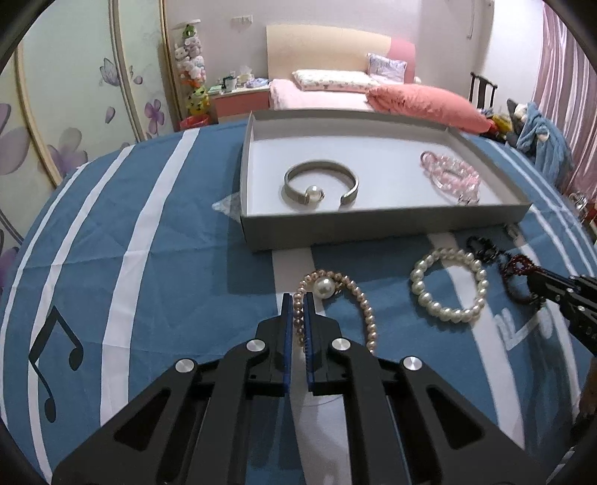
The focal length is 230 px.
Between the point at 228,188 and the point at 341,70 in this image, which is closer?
the point at 228,188

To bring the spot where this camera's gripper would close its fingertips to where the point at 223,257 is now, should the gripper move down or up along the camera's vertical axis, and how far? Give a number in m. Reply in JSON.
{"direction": "up", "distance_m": 0.024}

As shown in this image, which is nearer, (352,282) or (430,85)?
(352,282)

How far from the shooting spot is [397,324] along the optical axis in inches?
5.02

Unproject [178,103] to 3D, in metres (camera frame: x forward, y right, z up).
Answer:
(1.619, -1.101, 1.277)

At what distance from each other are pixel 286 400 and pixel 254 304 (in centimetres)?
6.1

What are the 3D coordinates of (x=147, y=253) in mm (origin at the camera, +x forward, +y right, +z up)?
(159, -123, -9)

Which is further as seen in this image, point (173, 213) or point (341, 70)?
point (341, 70)

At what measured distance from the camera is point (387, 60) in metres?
1.536

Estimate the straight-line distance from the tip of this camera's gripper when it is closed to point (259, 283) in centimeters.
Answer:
3.1

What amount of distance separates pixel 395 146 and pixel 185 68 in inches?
77.11

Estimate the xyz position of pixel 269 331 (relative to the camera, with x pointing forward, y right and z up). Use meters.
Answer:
(0.086, -0.011, -0.035)

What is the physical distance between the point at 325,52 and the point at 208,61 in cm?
103.7

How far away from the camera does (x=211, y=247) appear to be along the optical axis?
164mm

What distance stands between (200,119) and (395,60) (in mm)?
1908

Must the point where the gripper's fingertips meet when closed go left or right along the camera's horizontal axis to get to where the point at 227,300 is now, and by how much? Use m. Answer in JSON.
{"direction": "left", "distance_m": 0.044}

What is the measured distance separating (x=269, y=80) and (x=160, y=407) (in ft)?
7.248

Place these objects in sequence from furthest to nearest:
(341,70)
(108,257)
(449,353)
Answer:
(341,70), (108,257), (449,353)

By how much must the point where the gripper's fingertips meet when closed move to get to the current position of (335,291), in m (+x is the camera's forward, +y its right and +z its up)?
(0.011, 0.024, 0.004)

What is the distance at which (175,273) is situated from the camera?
0.149 meters

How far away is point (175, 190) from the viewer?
0.211m

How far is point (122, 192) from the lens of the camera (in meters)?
0.216

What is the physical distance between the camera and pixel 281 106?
1271 mm

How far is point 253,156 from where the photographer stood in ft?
0.801

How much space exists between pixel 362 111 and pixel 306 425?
0.349 m

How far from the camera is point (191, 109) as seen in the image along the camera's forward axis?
5.294 feet

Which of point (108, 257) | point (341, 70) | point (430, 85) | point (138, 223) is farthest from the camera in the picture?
point (430, 85)
